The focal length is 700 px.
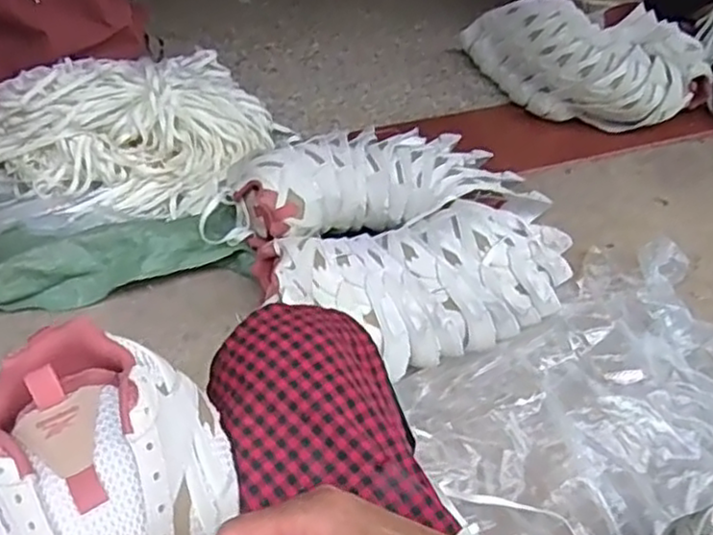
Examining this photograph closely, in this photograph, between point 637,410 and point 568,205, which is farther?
point 568,205

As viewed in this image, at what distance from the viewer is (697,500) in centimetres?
84.4

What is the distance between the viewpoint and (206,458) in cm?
38.6

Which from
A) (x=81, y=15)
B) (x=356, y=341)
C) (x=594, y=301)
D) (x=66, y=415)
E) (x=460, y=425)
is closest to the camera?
(x=66, y=415)

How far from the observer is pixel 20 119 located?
1088 mm

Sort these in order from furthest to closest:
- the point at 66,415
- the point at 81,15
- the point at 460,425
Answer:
1. the point at 81,15
2. the point at 460,425
3. the point at 66,415

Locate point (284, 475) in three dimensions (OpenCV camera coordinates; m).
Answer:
(-0.042, 0.122, 0.404)

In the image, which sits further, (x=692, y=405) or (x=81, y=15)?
(x=81, y=15)

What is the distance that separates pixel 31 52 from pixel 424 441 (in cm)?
89.6

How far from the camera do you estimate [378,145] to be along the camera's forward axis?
3.361 feet

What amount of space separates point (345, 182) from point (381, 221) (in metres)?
0.08

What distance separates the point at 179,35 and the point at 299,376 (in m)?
1.30

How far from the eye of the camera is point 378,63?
4.818 ft

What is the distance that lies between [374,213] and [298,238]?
0.472ft

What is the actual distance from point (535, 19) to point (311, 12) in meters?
0.56

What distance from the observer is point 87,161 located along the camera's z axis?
105.8 centimetres

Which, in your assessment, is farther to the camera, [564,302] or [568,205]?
[568,205]

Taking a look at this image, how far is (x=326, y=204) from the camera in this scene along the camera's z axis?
3.169 feet

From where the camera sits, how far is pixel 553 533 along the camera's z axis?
788mm

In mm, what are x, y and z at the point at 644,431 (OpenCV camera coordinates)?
(368, 211, 892)

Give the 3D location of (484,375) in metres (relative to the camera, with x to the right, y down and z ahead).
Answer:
(0.170, 0.143, 0.927)

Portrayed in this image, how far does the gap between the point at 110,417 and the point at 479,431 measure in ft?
1.91

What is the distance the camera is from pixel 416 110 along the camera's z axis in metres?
1.34
